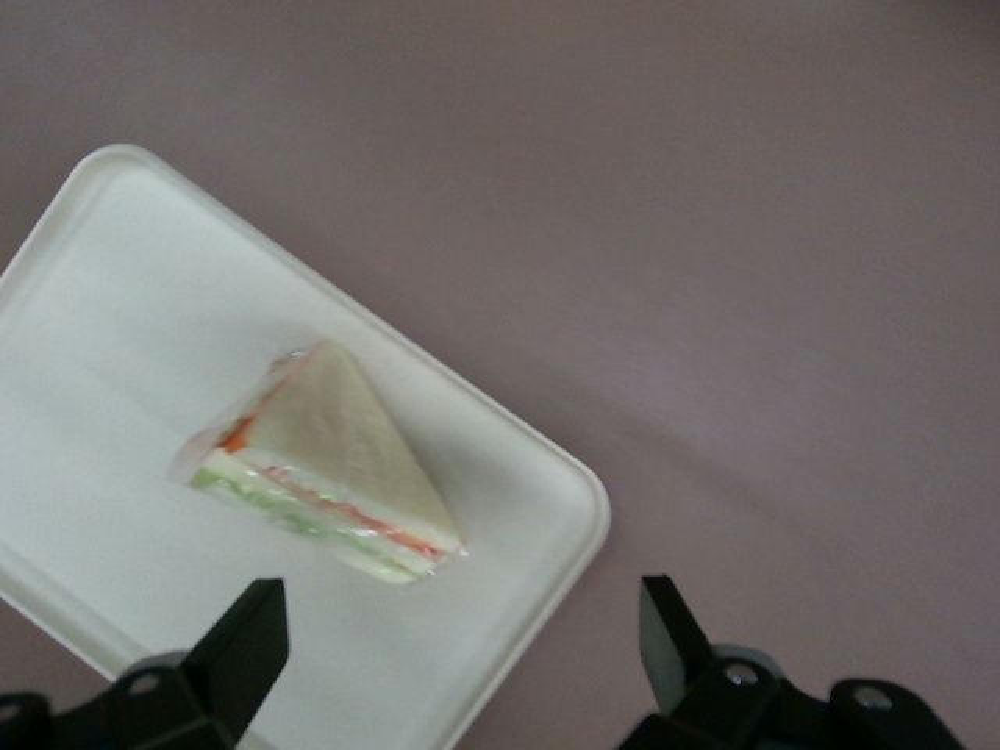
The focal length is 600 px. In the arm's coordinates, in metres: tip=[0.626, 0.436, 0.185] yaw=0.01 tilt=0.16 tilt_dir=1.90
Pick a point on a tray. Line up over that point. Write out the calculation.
Tray: at (147, 303)
Going straight down, the gripper lands at: (511, 475)
Offset right in the picture ≈ -0.221 m
Offset up in the picture ≈ 0.107 m
Picture right, in the arm's axes = (cos(yaw), sin(yaw)) = (cos(0.01), sin(0.01)) = (1.000, 0.010)
Picture up, in the arm's axes = (-sin(yaw), cos(yaw)) = (-0.010, 1.000)
Move = offset right * picture right + offset up * picture up = -0.221 * (1.000, 0.010) + 0.107 * (-0.010, 1.000) = (-0.222, 0.105) m
Target = tip + move = (0.626, 0.436) + (-0.222, 0.105) = (0.404, 0.541) m
Distance to move = sqrt((-0.222)^2 + 0.105^2) = 0.246 m
Already lined up (within 0.02 m)? 0.246 >= 0.02, so no
